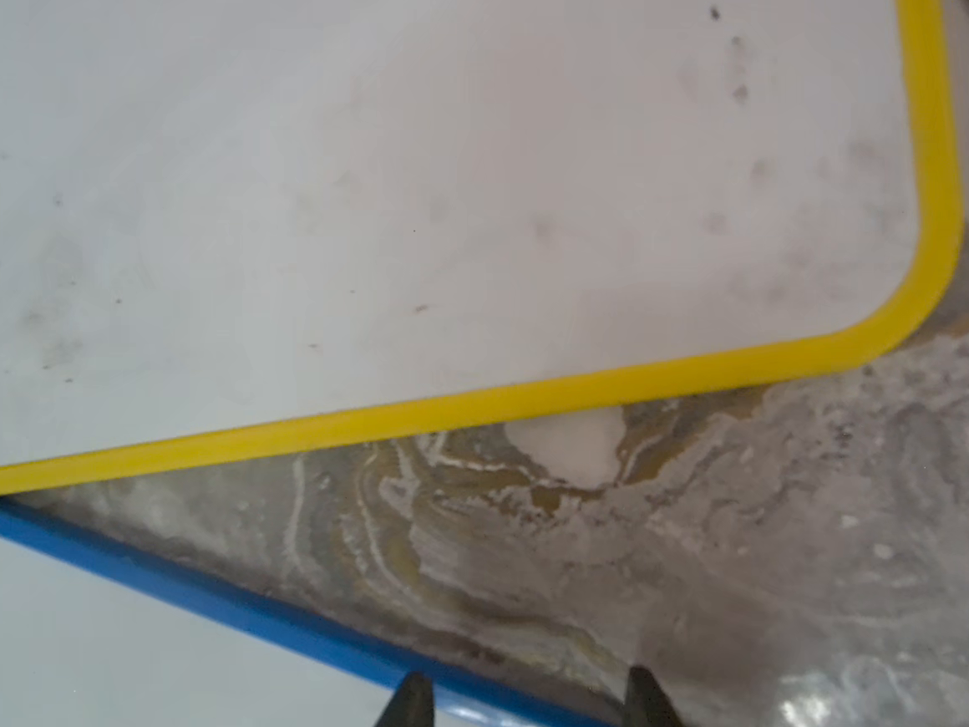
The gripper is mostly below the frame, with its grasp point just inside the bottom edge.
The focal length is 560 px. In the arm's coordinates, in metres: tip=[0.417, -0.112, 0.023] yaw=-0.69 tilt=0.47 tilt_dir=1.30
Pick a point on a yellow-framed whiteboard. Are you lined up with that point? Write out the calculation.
Yellow-framed whiteboard: pixel (372, 148)
Where the gripper would land: (547, 668)
Gap right in the image ≈ -0.031 m
Gap up in the image ≈ 0.090 m
Image right, in the arm's axes = (cos(yaw), sin(yaw)) = (cos(-0.69), sin(-0.69)) = (0.771, -0.637)
Image up, in the arm's axes = (-sin(yaw), cos(yaw)) = (0.637, 0.771)
Move = gap right × image right + gap up × image up = -0.031 × (0.771, -0.637) + 0.090 × (0.637, 0.771) = (0.033, 0.089) m
Target = tip + move = (0.417, -0.112) + (0.033, 0.089) = (0.450, -0.023) m
Length of the move = √(0.033² + 0.089²) = 0.095 m
Lined up (within 0.02 m)? 0.095 ≥ 0.02, so no
